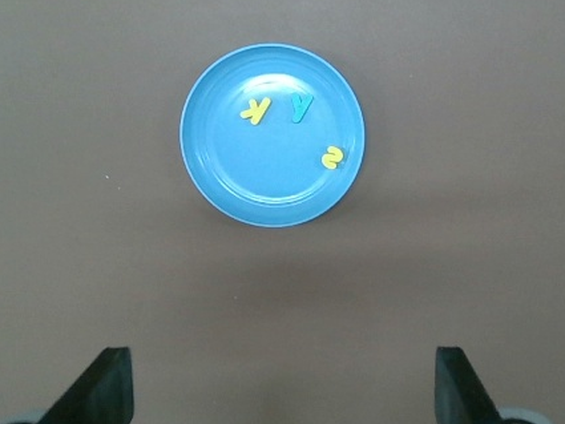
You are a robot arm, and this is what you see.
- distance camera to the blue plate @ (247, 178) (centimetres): 57.4
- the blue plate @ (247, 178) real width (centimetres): 19.8
